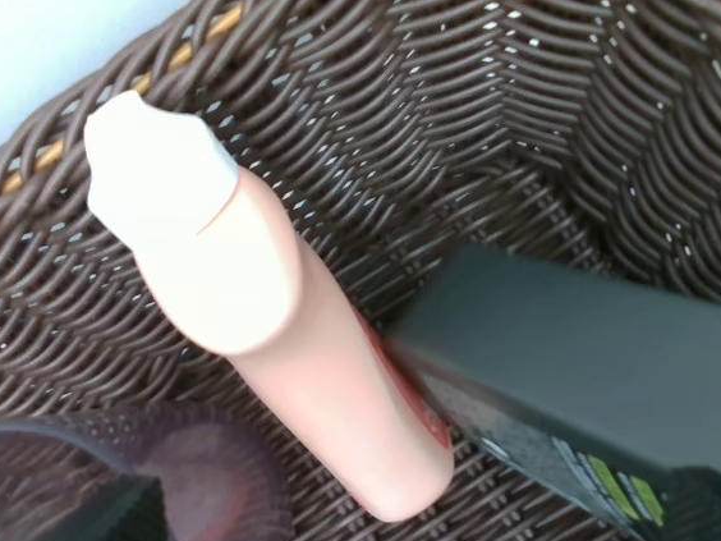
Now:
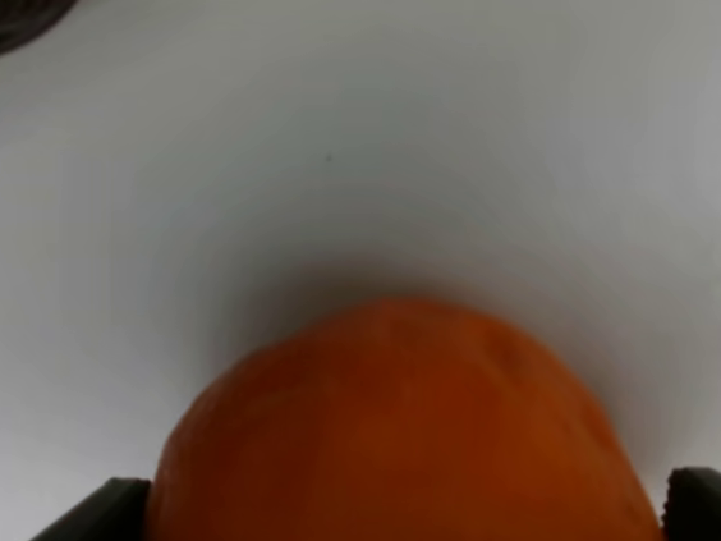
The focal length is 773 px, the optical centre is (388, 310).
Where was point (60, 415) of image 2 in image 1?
out of view
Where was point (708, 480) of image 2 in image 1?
on the gripper
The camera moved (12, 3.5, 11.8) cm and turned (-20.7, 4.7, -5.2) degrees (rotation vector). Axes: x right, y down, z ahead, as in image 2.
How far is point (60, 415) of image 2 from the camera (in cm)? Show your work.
Same point in image 1: out of view, so can't triangulate
Depth ≈ 14.5 cm
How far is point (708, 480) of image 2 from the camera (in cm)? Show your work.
Same point in image 1: it moves with the camera, so can't triangulate
Depth ≈ 11.2 cm
